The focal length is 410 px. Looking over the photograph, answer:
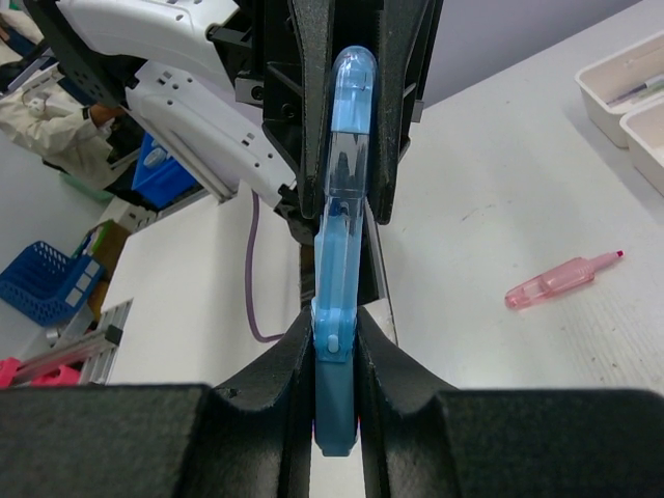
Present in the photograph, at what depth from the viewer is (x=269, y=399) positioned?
69mm

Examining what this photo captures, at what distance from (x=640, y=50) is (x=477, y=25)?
247 millimetres

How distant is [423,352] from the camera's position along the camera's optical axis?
0.437m

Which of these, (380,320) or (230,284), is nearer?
(380,320)

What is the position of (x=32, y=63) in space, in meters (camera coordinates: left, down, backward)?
(0.604, -0.376, -0.792)

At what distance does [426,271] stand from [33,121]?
1.343 metres

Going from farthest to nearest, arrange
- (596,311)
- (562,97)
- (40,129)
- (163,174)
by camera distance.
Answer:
(40,129) → (163,174) → (562,97) → (596,311)

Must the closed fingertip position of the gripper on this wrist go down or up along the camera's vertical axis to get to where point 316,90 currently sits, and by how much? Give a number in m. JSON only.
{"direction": "up", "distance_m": 0.062}

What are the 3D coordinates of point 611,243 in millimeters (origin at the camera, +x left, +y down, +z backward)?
(-271, -12, -403)

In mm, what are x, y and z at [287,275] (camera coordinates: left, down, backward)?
(78, 30, -607)

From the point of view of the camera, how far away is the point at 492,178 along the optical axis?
1.725 ft

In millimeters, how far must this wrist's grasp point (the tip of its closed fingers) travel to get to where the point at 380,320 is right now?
339

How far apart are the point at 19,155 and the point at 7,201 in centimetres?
32.0

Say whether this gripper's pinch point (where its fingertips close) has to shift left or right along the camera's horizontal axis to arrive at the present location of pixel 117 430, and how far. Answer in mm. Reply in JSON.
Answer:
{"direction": "left", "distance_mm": 16}

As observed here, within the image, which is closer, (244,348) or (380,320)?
(380,320)

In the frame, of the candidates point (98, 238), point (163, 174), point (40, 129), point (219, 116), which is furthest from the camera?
point (98, 238)

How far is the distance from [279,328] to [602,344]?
0.373 m

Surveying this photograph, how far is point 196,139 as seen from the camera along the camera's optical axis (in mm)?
447

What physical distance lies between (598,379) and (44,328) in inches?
100.95

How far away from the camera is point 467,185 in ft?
1.776

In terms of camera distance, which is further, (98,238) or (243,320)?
(98,238)

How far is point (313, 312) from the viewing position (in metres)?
0.112

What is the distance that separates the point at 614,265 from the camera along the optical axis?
391mm

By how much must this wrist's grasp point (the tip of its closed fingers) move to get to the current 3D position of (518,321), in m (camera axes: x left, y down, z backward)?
(-0.179, 0.048, -0.257)

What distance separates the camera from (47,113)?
4.161 ft

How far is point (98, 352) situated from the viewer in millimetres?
731

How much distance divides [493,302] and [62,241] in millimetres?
2696
